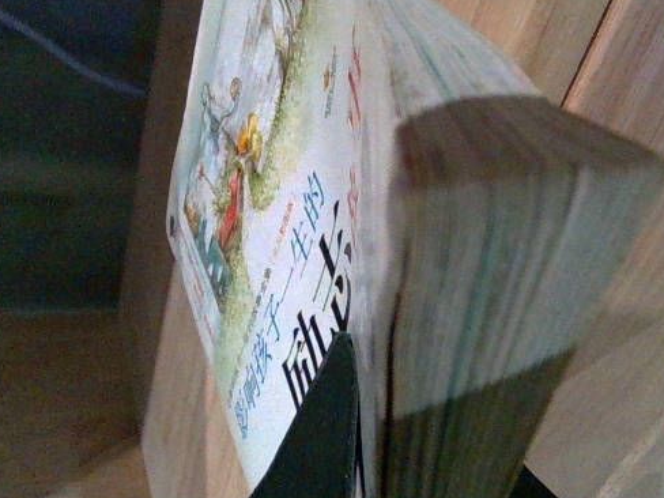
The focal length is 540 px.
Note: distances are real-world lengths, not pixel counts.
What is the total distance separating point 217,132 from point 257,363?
7.8 centimetres

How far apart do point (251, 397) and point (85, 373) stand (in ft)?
0.90

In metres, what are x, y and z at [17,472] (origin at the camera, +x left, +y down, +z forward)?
(0.175, 0.124, 0.300)

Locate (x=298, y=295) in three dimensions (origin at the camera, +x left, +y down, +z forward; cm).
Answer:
(0.8, 1.1, 12.5)

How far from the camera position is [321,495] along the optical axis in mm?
63

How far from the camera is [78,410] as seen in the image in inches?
13.71

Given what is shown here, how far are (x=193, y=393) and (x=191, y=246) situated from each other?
0.08m

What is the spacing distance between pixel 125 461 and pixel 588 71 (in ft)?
1.07

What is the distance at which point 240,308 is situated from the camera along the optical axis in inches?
6.24

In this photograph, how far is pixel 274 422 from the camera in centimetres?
13.7

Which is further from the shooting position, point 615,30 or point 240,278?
point 240,278

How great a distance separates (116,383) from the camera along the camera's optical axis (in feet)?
1.24

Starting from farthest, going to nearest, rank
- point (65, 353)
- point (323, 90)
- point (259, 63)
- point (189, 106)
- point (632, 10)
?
point (65, 353) → point (189, 106) → point (259, 63) → point (323, 90) → point (632, 10)

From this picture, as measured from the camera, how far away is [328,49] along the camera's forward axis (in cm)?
11.2

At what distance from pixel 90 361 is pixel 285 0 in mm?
335

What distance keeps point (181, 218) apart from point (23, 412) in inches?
8.28

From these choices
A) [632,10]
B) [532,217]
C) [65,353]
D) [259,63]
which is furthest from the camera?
[65,353]

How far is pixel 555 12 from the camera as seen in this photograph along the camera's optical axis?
0.290 ft

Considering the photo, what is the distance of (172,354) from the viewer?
273mm

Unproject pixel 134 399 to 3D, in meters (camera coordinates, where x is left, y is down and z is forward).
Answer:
(0.130, 0.099, 0.357)

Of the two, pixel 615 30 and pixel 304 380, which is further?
pixel 304 380

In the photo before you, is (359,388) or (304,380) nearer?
(359,388)

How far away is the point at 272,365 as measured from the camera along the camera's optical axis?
137 millimetres
